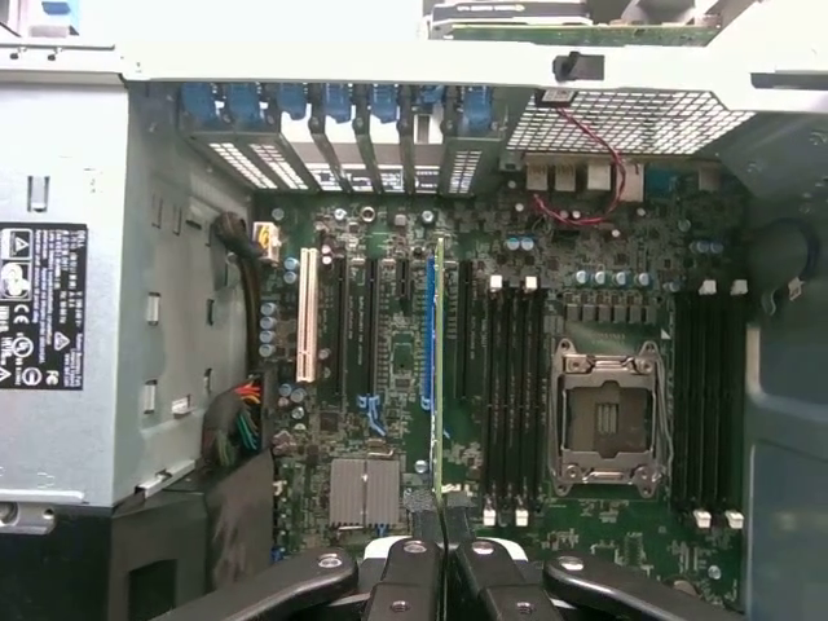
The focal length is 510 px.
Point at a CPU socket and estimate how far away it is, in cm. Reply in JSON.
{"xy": [608, 417], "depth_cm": 33.2}
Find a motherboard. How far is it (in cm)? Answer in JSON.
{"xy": [501, 356], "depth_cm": 33.5}
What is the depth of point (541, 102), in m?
0.210
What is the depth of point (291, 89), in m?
0.218
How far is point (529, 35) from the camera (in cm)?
28.6
